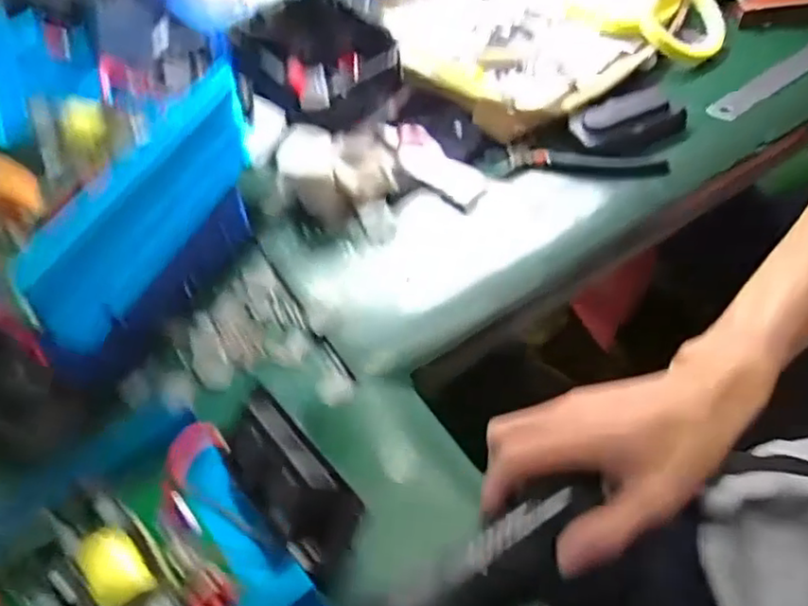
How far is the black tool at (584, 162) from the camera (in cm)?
57.3
